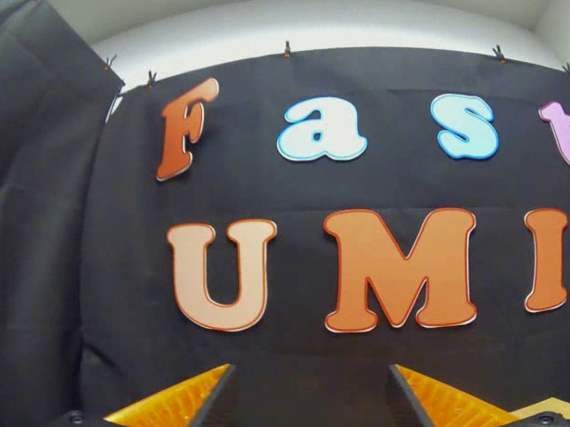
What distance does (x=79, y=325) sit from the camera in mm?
659

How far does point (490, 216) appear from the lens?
2.112ft

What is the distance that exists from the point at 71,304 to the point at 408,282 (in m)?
0.926

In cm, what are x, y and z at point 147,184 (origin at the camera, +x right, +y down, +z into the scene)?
(-44.1, -11.2, 88.1)

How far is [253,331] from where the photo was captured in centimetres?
68.4

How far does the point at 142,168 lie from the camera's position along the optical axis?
902 millimetres

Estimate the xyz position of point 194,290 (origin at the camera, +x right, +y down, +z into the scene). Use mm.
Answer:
(-245, 226, 737)

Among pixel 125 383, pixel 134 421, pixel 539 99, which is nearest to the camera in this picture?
pixel 134 421

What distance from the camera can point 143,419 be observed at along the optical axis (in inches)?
2.83

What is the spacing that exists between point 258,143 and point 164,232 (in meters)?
0.403

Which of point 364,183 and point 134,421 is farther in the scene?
point 364,183

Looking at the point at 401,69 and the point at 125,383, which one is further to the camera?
the point at 401,69

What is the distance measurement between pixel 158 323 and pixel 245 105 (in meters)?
0.815

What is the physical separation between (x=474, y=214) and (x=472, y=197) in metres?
0.051

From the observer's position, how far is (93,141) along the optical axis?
878mm

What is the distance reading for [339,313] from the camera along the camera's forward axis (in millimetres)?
656

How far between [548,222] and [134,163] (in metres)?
1.281

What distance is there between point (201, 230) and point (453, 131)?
0.786 metres

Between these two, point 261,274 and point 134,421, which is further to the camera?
point 261,274

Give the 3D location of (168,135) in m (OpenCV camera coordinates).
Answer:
(-0.398, -0.305, 0.925)

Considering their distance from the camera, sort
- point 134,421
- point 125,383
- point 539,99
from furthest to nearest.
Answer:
point 539,99 → point 125,383 → point 134,421

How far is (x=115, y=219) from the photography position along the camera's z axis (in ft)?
2.663

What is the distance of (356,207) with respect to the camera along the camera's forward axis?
73.2cm
